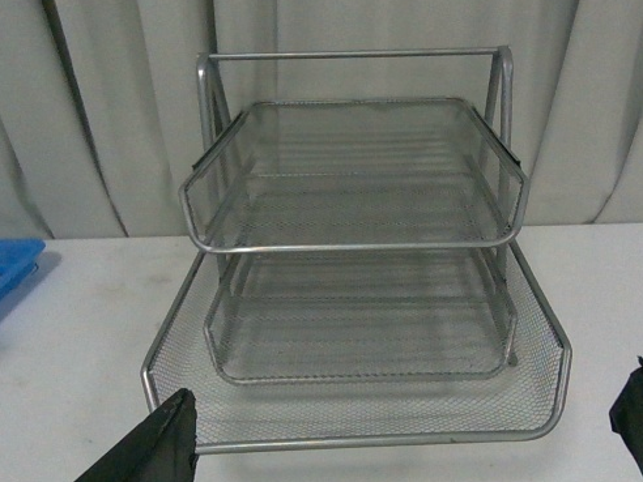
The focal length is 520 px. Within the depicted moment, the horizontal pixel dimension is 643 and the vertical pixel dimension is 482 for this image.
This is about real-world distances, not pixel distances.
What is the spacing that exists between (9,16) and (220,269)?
38.2cm

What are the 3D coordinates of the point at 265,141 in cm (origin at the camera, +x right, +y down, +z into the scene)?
(-6.9, -12.4, 66.6)

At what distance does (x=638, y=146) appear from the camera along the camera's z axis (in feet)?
2.110

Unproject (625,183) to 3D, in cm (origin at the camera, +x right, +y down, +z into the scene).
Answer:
(40.0, -7.6, 67.0)

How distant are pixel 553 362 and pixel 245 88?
481 mm

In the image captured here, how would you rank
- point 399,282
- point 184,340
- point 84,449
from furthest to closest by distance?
point 399,282 → point 84,449 → point 184,340

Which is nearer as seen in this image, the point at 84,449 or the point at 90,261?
the point at 84,449

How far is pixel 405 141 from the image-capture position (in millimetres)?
653

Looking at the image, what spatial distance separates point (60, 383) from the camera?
49.6 centimetres

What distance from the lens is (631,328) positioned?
52.3 centimetres

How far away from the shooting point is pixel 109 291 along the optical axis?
24.95 inches

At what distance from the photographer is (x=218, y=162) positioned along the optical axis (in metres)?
0.498

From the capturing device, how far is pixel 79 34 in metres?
0.590

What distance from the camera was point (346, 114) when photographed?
2.131 feet

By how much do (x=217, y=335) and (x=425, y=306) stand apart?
226 millimetres

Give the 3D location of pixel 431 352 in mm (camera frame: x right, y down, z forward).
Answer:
(105, 105, 484)

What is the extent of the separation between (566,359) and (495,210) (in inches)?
7.38

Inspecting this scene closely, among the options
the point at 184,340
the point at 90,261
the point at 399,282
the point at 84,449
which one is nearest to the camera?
the point at 184,340

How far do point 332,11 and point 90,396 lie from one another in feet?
1.548

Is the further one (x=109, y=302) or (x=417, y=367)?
(x=109, y=302)

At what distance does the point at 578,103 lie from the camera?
0.623 m

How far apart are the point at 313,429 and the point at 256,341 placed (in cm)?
18.2
